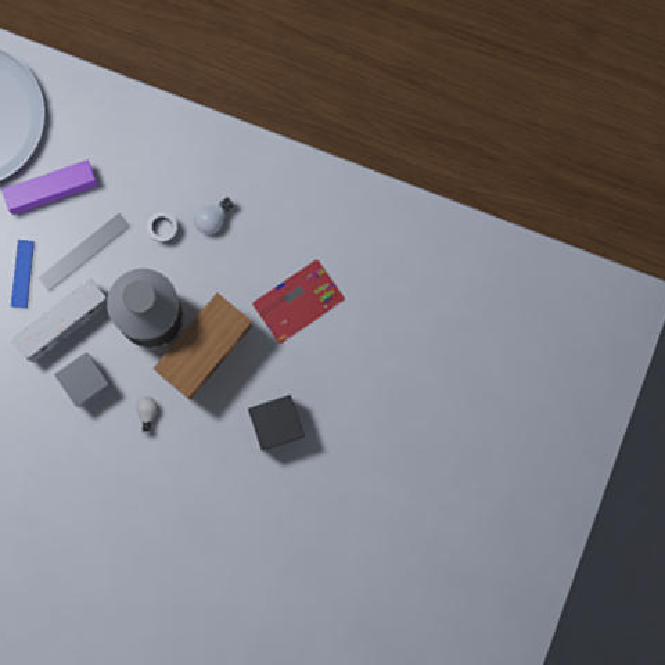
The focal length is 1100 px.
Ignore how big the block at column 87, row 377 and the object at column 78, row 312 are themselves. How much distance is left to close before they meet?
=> 29 millimetres
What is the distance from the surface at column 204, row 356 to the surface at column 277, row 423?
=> 101 millimetres
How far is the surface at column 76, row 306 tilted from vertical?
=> 89°
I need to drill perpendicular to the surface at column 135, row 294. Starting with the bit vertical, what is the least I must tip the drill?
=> 0°
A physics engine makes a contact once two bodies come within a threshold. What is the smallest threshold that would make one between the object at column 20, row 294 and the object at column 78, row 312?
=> 24 millimetres
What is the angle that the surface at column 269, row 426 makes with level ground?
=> 0°
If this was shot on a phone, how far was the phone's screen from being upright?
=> 82°
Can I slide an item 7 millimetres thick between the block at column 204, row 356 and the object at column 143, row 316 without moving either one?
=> yes
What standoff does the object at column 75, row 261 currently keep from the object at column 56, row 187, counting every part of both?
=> 38 millimetres
